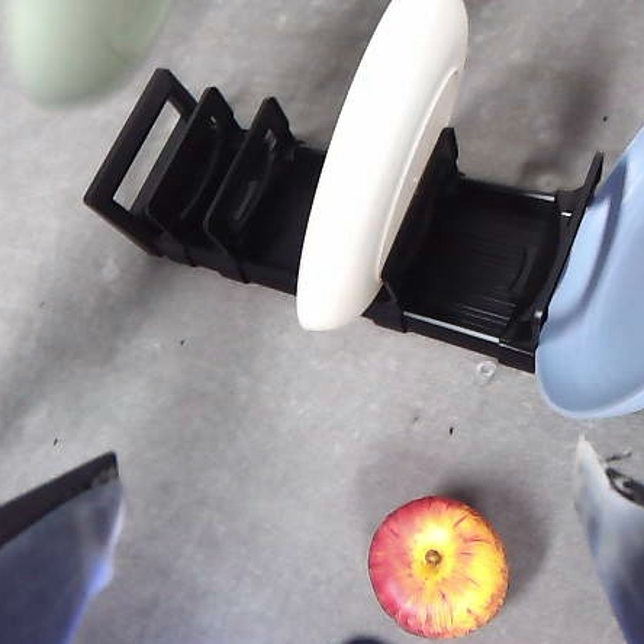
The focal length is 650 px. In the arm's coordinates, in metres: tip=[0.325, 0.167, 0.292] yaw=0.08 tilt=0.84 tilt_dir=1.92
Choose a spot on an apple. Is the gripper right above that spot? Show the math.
Apple: pixel (438, 567)
Spot straight below the gripper: (471, 574)
Error right in the picture ≈ -0.017 m
Error up in the picture ≈ 0.004 m
Picture right, in the arm's axes = (cos(yaw), sin(yaw)) = (cos(0.08), sin(0.08)) = (0.997, 0.080)
Picture up, in the arm's axes = (-sin(yaw), cos(yaw)) = (-0.080, 0.997)
Move = error right × picture right + error up × picture up = -0.017 × (0.997, 0.080) + 0.004 × (-0.080, 0.997) = (-0.017, 0.003) m
Target = tip + move = (0.325, 0.167) + (-0.017, 0.003) = (0.308, 0.170) m
Distance to move = √((-0.017)² + 0.003²) = 0.017 m
Lined up (within 0.02 m)? 0.017 < 0.02, so yes
